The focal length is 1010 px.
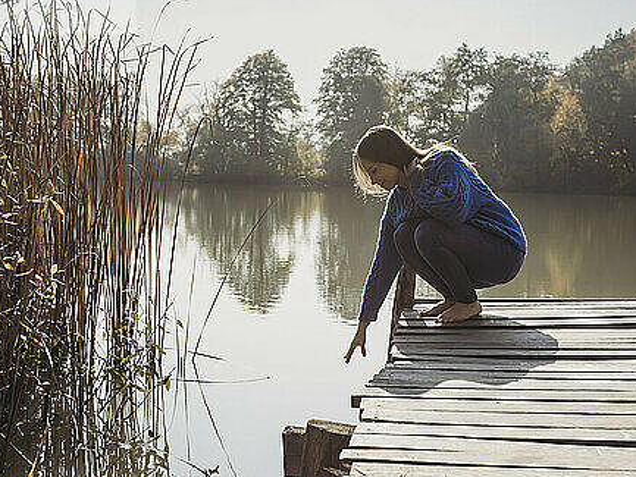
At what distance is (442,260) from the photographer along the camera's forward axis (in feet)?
10.2

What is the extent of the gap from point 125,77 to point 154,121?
6.9 inches

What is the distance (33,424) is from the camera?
3.02m

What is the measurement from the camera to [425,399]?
2.27 m

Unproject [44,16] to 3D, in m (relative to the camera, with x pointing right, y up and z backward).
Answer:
(-0.80, 0.65, -2.97)

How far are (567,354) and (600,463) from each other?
3.12ft

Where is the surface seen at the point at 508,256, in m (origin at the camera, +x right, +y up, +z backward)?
(0.61, -0.06, -3.24)

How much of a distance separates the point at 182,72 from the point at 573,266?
20.6 feet

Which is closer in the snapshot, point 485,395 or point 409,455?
point 409,455

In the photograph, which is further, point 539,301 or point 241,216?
point 241,216

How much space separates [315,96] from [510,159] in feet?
16.1

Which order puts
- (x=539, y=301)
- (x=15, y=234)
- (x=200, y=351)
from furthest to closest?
(x=200, y=351)
(x=539, y=301)
(x=15, y=234)

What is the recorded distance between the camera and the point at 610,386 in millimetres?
2418

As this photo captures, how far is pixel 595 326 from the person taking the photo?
319 cm

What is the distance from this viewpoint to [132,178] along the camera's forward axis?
3128 mm

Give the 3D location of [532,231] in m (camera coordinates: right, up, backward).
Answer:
(2.60, 0.09, -12.19)

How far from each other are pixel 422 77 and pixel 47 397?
21.4 meters

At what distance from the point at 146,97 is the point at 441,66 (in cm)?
2133

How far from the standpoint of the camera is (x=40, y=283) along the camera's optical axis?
2711 mm

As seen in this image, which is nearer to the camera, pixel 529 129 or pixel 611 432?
pixel 611 432

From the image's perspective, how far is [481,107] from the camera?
23231 millimetres

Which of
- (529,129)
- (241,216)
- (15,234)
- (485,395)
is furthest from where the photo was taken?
(529,129)

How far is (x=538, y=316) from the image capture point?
337 cm
